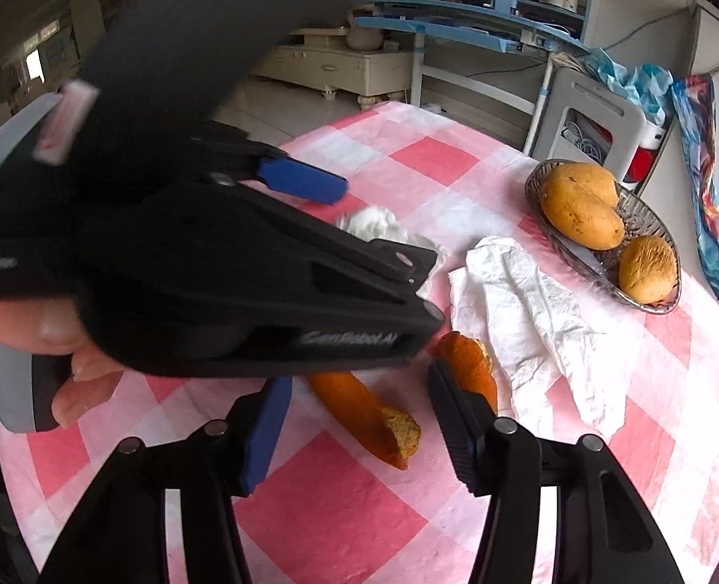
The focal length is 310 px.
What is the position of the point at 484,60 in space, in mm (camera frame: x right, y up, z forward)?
(541, 1000, 973)

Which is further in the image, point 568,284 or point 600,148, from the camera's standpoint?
point 600,148

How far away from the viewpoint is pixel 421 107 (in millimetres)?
1291

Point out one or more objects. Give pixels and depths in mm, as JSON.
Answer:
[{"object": "orange peel", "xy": [364, 419], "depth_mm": 105}]

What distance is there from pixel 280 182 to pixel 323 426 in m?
0.117

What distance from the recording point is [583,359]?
12.6 cm

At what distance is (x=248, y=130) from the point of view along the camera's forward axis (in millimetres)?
1251

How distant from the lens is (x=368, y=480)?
0.104 meters

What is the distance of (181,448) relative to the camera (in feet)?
0.200

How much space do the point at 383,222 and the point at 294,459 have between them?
0.419ft

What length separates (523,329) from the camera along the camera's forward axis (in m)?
0.135

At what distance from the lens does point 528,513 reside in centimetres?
4.2

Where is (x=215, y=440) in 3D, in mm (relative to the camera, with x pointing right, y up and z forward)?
(-37, -38, 66)

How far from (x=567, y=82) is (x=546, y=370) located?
40.89 inches

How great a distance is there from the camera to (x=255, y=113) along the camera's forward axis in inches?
54.73

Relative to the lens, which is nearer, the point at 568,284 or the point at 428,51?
the point at 568,284

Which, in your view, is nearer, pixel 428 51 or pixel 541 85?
pixel 541 85

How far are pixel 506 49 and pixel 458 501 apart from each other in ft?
2.901
